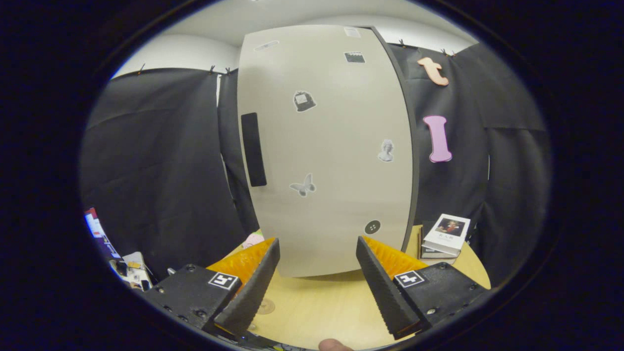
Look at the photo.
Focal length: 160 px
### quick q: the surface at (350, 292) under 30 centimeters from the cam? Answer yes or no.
No.

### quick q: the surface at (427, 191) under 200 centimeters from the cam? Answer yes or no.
Yes.

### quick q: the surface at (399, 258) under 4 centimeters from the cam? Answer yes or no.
No.

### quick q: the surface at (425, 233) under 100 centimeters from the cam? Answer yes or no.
Yes.

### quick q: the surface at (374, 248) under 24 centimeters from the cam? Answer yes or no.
Yes.

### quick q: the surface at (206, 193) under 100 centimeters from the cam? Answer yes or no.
Yes.

